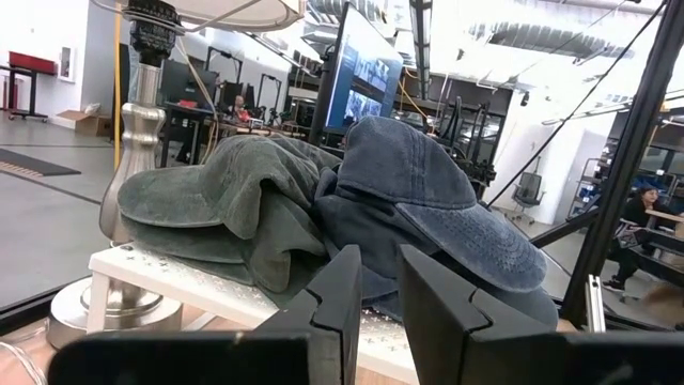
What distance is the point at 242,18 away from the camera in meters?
0.343

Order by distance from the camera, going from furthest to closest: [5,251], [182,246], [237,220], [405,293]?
[5,251], [182,246], [237,220], [405,293]

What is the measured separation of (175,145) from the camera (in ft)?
15.676

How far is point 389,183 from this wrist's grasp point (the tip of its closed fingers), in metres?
0.136

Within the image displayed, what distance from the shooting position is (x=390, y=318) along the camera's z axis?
26.8 cm

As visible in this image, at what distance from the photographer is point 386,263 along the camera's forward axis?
25.3cm

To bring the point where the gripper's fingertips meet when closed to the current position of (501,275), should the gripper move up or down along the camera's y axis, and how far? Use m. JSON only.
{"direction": "down", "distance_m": 0.040}

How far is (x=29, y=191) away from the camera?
2.964m

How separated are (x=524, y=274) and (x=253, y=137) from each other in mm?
236

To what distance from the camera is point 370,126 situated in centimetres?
24.7

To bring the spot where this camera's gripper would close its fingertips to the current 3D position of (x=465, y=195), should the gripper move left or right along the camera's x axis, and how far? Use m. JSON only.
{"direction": "right", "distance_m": 0.082}

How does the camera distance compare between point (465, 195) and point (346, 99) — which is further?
point (346, 99)

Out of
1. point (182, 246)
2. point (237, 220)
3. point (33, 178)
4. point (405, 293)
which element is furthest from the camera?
point (33, 178)

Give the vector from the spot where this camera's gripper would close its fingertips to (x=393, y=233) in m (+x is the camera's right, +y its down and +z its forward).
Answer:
(0.025, 0.008, 0.139)

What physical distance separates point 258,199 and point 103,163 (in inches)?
199.47

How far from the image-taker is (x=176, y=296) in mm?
256

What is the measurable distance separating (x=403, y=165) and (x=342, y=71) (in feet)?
3.400

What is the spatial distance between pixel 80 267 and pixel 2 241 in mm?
575

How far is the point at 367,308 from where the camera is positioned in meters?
0.275

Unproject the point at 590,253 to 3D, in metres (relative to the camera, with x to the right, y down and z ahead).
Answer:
(0.493, 0.116, 0.686)

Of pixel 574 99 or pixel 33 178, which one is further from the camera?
pixel 574 99

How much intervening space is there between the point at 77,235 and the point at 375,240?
2.902 metres

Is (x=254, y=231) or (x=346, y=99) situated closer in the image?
(x=254, y=231)

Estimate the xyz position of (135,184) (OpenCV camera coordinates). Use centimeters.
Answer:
(-19.2, -1.1, 31.5)

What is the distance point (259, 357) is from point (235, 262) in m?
0.254

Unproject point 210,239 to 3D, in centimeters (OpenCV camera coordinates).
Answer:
(-10.8, 3.4, 27.6)

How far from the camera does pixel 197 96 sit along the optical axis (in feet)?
14.882
